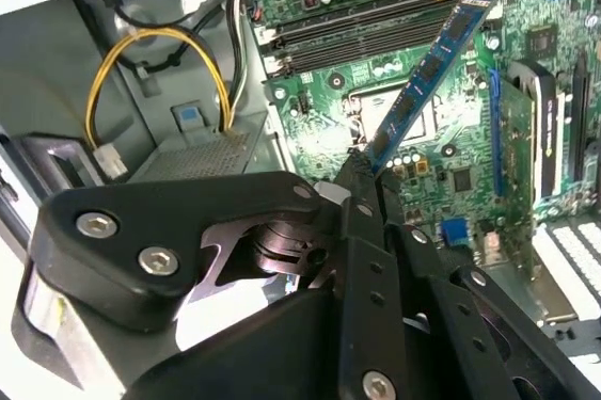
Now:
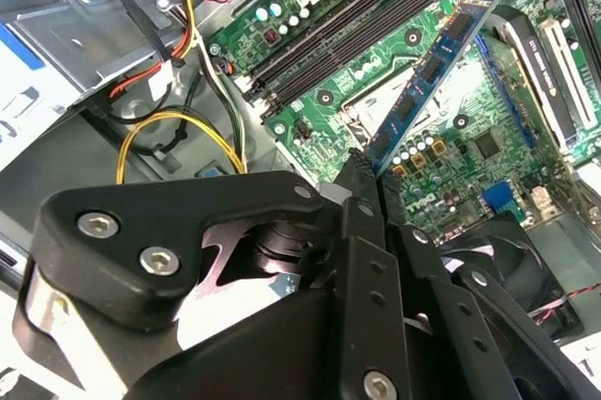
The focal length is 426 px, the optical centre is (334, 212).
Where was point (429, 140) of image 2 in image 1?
[416, 157]
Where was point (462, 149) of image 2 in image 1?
[440, 176]
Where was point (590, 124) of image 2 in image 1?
[555, 192]
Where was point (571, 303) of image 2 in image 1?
hidden
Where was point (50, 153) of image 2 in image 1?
[30, 21]
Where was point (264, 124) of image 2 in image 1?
[265, 83]
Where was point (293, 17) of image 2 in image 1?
out of view
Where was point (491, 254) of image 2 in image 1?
hidden
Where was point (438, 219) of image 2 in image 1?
hidden
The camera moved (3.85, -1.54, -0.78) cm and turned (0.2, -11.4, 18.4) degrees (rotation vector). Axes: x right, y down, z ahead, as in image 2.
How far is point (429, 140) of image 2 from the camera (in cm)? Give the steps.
Same point in image 1: (416, 157)
Lens distortion: small
With the camera's turn undone = (416, 157) rotated by (-0.2, 11.4, -18.4) degrees = (484, 117)
Shift in x = 484 − 429 = 55 px
Pixels from centre = 484 − 334 = 150 px
Depth = (focal length × move right − pixels from centre × move ahead) / shift = (426 × 3.85 − 150 × (-0.78)) / 55 = (1640.1 − (-117)) / 55 = 1757.1 / 55 = 31.9 cm
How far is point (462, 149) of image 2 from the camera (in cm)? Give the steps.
Same point in image 1: (440, 176)
Lens distortion: small
With the camera's turn undone = (440, 176) rotated by (-0.2, 11.4, -18.4) degrees = (516, 127)
Shift in x = 516 − 462 = 54 px
Pixels from centre = 516 − 334 = 182 px
Depth = (focal length × move right − pixels from centre × move ahead) / shift = (426 × 3.85 − 182 × (-0.78)) / 54 = (1640.1 − (-141.96)) / 54 = 1782.06 / 54 = 33.0 cm
